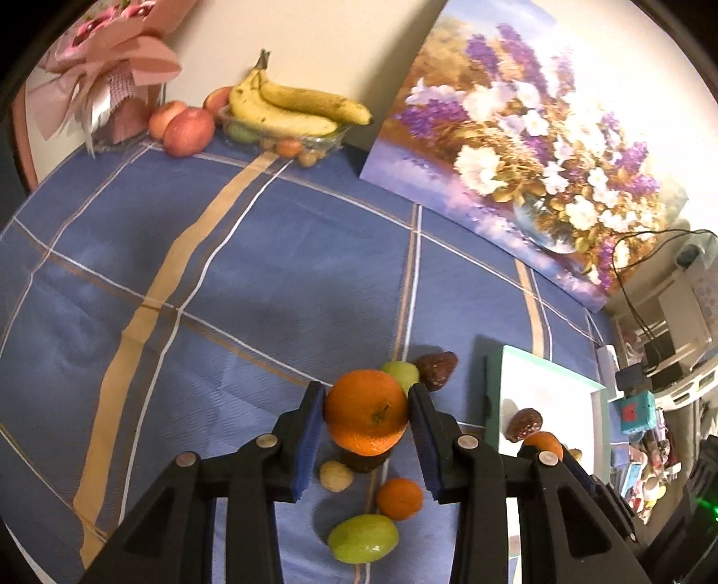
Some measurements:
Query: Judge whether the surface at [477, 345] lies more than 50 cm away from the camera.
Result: no
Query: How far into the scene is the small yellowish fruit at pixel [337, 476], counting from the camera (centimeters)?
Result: around 17.0 cm
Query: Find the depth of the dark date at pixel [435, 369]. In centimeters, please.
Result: around 23.1 cm
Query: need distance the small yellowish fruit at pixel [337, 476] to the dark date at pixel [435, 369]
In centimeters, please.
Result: around 12.2 cm
